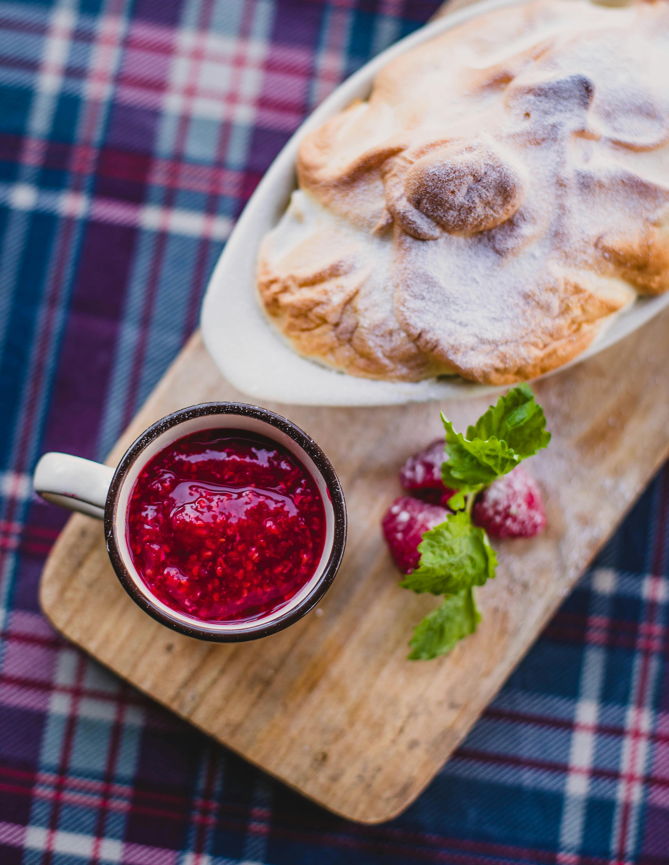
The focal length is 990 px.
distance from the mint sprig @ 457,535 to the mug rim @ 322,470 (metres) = 0.06
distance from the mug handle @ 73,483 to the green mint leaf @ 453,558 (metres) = 0.13
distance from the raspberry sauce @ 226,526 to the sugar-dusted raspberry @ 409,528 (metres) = 0.08
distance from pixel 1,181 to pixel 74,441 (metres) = 0.12
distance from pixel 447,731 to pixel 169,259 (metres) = 0.22
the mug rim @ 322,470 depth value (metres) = 0.31
